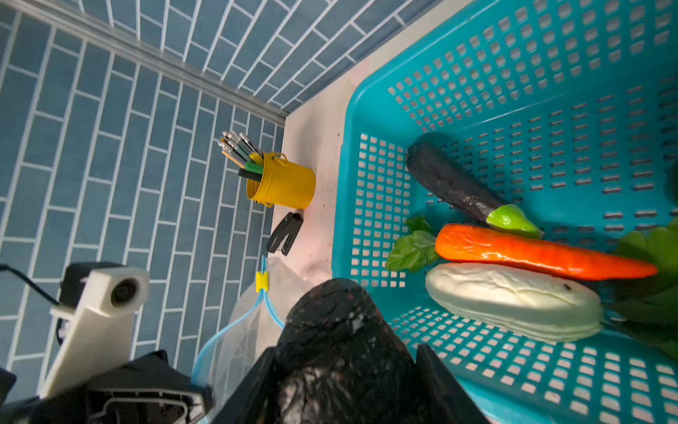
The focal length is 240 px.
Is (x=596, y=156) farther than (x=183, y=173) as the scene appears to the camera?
No

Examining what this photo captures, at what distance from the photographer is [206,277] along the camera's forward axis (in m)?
0.61

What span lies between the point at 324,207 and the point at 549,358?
0.39 metres

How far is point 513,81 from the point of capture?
0.719 feet

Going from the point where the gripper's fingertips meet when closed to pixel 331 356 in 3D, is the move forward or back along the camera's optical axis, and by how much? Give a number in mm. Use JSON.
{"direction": "back", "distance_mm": 24}

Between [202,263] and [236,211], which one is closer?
[202,263]

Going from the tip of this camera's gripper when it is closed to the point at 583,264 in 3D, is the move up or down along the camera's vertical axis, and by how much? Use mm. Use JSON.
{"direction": "up", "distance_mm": 22}

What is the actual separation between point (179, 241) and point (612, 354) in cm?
71.4

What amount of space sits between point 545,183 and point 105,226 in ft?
2.42

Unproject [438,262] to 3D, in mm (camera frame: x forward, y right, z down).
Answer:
(283, 110, 45)

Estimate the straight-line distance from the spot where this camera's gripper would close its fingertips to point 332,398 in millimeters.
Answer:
29

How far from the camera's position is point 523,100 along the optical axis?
230 millimetres

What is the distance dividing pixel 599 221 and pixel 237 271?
0.70 meters

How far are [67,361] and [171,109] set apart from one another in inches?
23.50

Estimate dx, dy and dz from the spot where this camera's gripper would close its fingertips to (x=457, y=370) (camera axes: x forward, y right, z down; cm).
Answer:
(6.6, 7.7, 4.3)

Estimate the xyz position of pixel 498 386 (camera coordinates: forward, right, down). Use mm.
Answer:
(142, 91, 92)

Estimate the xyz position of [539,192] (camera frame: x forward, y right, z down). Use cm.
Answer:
(21.8, 17.8, -2.5)

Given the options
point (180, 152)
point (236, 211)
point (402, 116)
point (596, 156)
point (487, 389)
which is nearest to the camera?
point (487, 389)

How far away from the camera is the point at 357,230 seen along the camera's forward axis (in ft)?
0.89

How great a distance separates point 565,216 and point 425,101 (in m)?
0.17

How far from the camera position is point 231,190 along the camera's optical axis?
2.163 ft

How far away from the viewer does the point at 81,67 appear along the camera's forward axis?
48.2 cm

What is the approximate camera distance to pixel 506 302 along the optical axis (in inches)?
7.32

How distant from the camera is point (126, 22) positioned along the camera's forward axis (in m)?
0.48

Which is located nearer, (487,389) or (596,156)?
(487,389)

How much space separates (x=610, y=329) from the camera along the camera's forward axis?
0.17 metres

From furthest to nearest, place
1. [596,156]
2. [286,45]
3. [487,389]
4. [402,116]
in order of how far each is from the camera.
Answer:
[286,45], [402,116], [596,156], [487,389]
